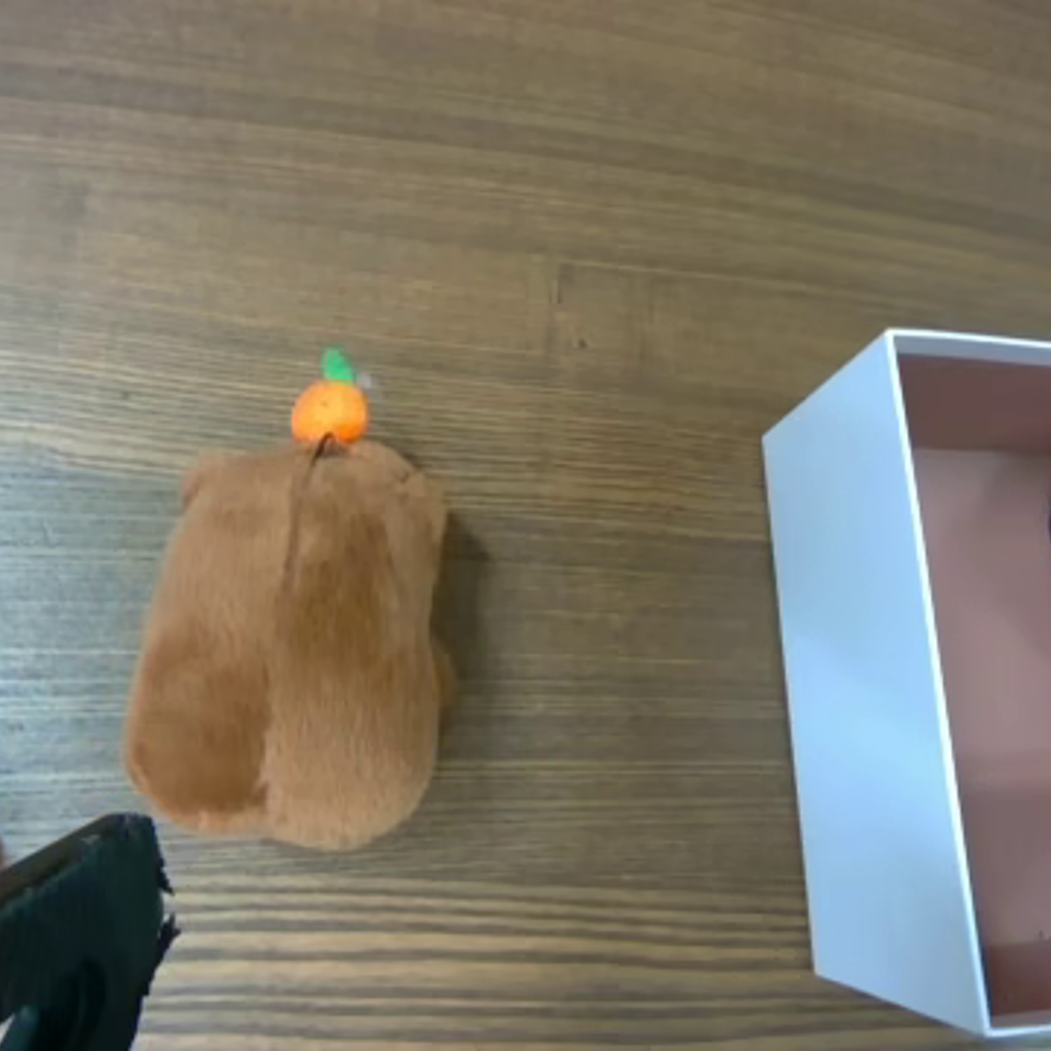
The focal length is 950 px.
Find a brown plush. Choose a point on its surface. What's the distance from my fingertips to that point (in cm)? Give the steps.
Where the fingertips would meet: pixel (611, 863), depth ≈ 9.5 cm
Brown plush: pixel (290, 684), depth ≈ 21.3 cm
Forward = object depth - fingertip depth = 21.3 - 9.5 = 11.8 cm
Right of the fingertips ≈ -7.3 cm
Down from the fingertips ≈ 0.2 cm
Total distance = √(forward² + right² + down²) = √(11.8² + (-7.3)² + 0.2²) = 13.9 cm
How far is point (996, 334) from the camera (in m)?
0.409
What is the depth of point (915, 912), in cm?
25.6
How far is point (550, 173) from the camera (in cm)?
37.0
